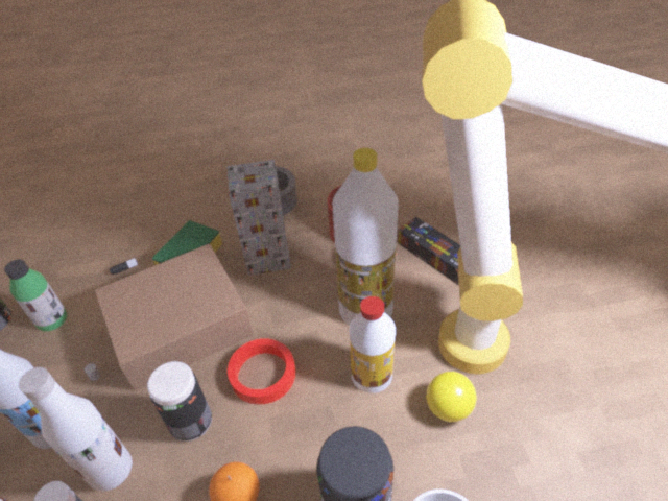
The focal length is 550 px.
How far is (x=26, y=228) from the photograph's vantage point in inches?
42.47

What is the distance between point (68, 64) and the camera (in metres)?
1.539

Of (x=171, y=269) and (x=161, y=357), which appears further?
(x=171, y=269)

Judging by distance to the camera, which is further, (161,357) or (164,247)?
(164,247)

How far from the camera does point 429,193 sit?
1094 mm

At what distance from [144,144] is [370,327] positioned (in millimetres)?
804

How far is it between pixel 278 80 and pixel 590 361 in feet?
3.295

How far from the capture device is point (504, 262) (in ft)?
2.214

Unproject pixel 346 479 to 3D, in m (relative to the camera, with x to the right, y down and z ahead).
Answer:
(0.013, 0.244, 0.585)

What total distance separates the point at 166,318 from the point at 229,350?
11.0cm

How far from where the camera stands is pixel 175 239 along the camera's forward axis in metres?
0.987

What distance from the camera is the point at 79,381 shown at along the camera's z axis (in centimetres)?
83.5

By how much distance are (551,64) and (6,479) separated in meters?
0.828

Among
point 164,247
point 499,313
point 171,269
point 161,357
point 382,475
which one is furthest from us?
point 164,247

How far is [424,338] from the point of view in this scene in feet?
2.821

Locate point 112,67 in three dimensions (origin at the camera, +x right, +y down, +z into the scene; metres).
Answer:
(-0.611, -0.505, 1.515)

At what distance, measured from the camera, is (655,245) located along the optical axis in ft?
3.187

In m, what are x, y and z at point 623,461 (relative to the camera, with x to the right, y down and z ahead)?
(0.377, 0.275, 0.715)

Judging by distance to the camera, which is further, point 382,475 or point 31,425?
point 31,425

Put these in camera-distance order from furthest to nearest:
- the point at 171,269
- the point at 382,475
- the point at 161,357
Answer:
1. the point at 171,269
2. the point at 161,357
3. the point at 382,475

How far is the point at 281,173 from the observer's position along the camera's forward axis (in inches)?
42.99

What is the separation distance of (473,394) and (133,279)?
54.6 centimetres

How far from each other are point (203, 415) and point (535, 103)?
56.1 cm
